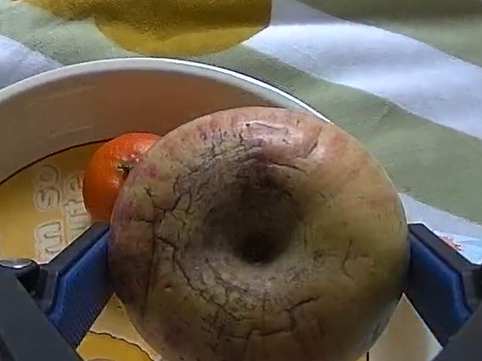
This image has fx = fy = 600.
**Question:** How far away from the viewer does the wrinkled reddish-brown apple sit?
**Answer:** 114 millimeters

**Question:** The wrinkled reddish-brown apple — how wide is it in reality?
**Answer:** 60 millimeters

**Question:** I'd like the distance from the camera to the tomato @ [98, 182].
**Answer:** 194 millimeters

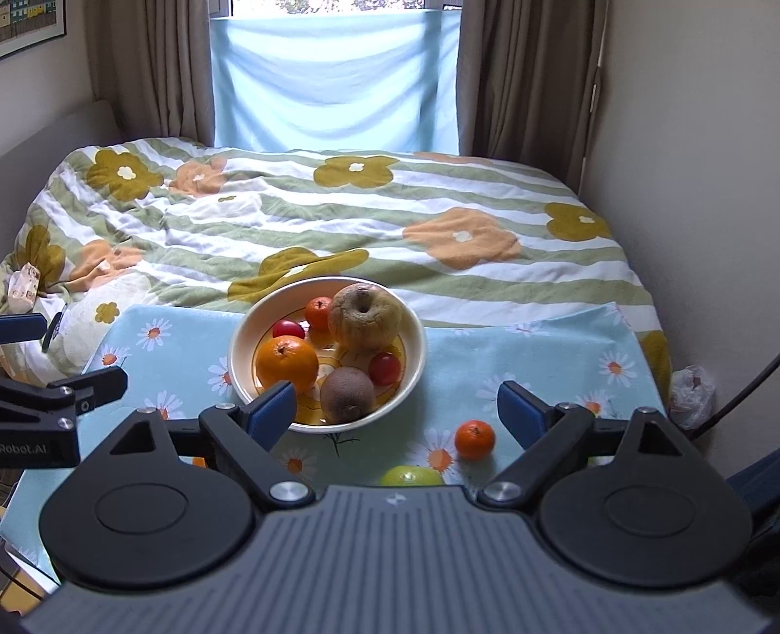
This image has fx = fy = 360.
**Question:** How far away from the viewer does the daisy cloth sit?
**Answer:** 384 millimeters

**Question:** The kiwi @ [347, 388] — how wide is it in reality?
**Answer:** 47 millimeters

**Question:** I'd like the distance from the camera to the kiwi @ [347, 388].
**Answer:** 299 millimeters

